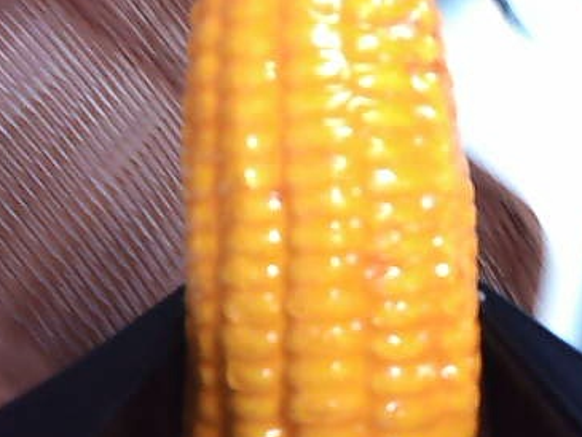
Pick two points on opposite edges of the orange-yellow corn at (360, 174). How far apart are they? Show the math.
True span ≈ 5.0 cm
Opposite edges: (184, 174), (467, 174)
Span in the image = 467 - 184 = 283 px
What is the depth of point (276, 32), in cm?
11.6
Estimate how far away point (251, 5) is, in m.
0.118
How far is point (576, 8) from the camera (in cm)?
71.7
